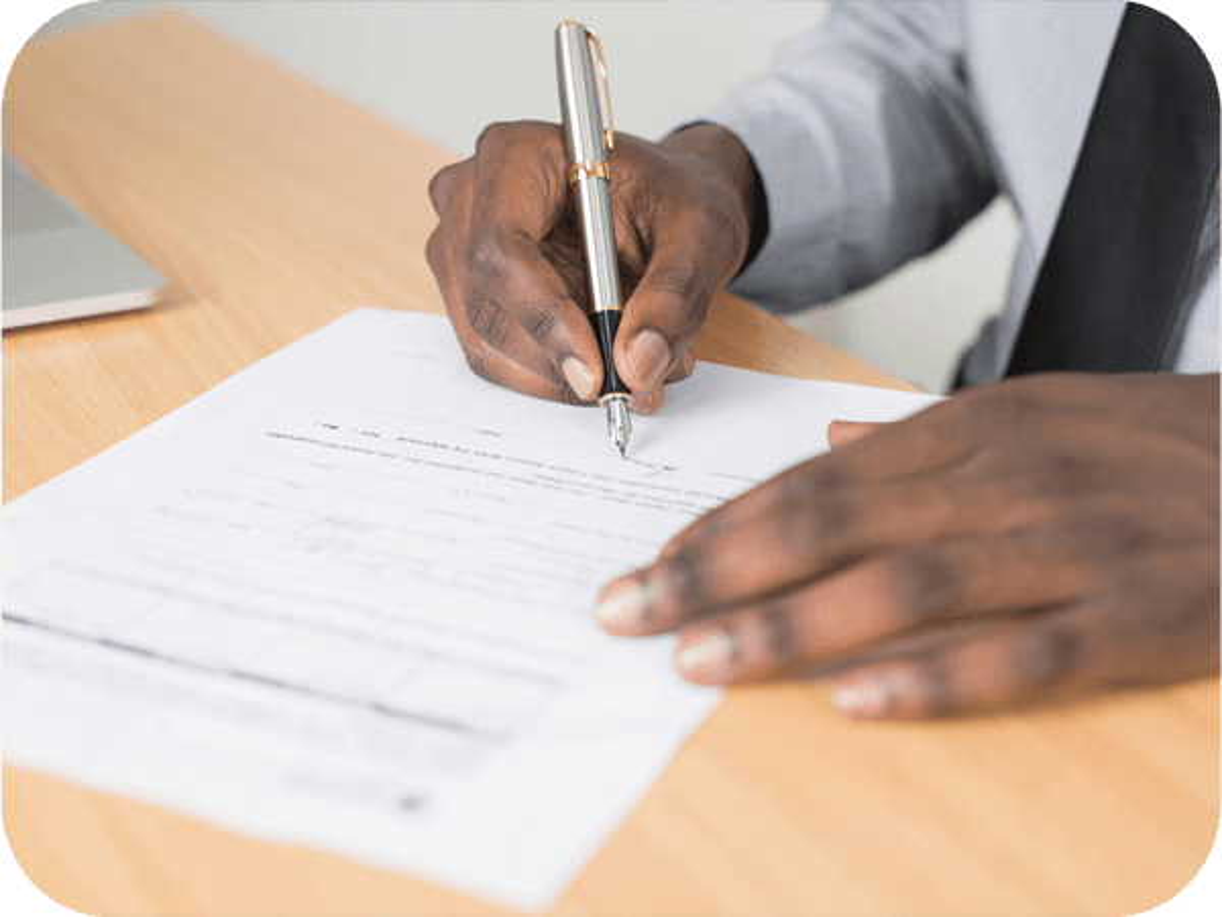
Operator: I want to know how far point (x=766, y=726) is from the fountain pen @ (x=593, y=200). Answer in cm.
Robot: 18.1
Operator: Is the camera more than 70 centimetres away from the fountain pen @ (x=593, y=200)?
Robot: No
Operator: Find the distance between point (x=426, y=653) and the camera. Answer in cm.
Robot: 29.5
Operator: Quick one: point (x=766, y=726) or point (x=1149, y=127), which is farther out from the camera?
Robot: point (x=1149, y=127)
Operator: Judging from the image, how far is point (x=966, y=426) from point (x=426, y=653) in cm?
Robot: 13.0
